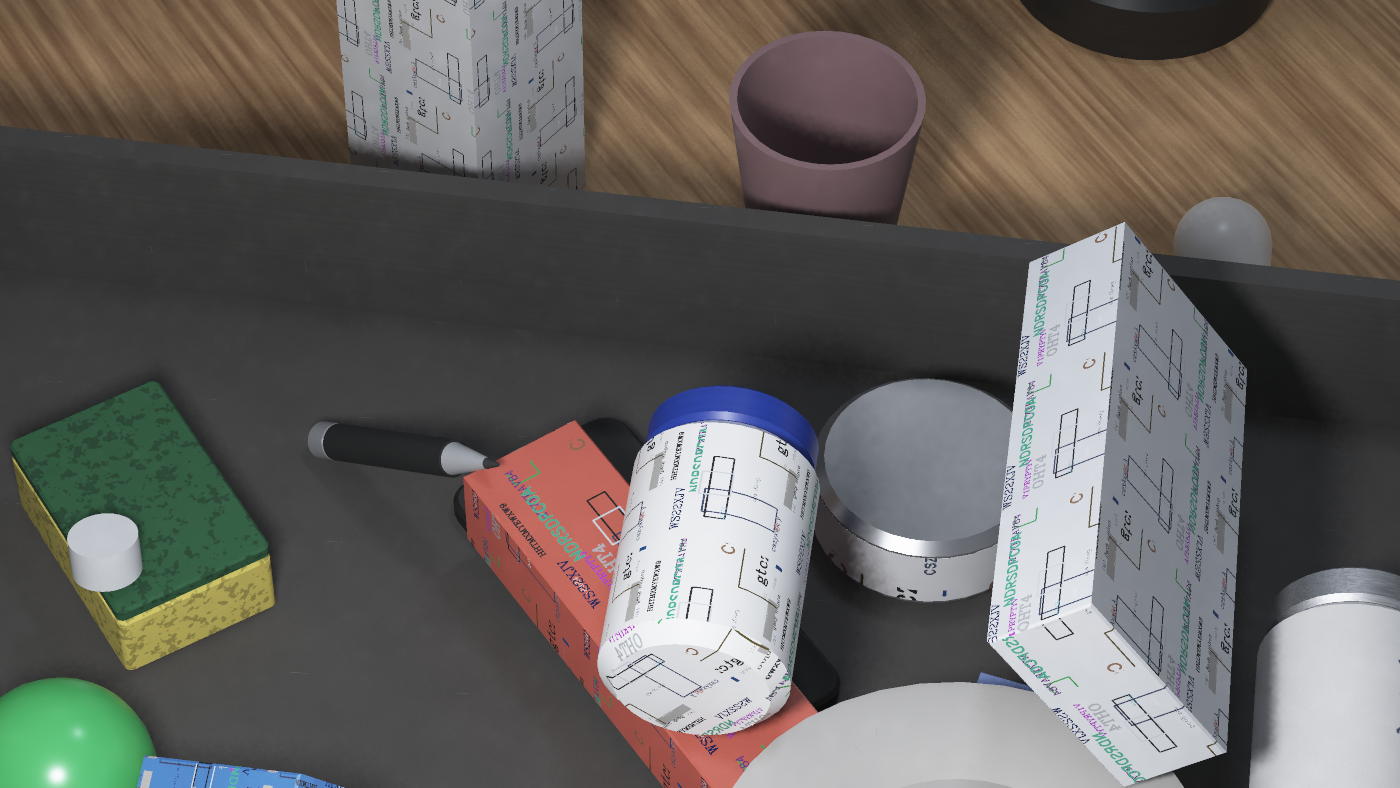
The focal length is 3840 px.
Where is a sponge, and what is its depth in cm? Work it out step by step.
Location: (170, 514)
Endpoints: (75, 414), (213, 632)
Span in the image = sqrt((213 - 75)^2 + (632 - 414)^2) = 258 px
Physical span: about 9.8 cm
Depth = focal length * physical span / span in the image = 3840 * 9.8 / 258 = 145.9 cm
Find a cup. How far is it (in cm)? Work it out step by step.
Location: (826, 123)
Endpoints: (731, 113), (919, 133)
Span in the image = sqrt((919 - 731)^2 + (133 - 113)^2) = 189 px
Physical span: about 7.4 cm
Depth = focal length * physical span / span in the image = 3840 * 7.4 / 189 = 150.3 cm
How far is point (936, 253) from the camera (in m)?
1.422
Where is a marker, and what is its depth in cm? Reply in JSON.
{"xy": [395, 450], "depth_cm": 139.9}
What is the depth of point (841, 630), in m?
1.394
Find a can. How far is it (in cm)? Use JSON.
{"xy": [914, 488], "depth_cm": 139.3}
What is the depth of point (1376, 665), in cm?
130.2
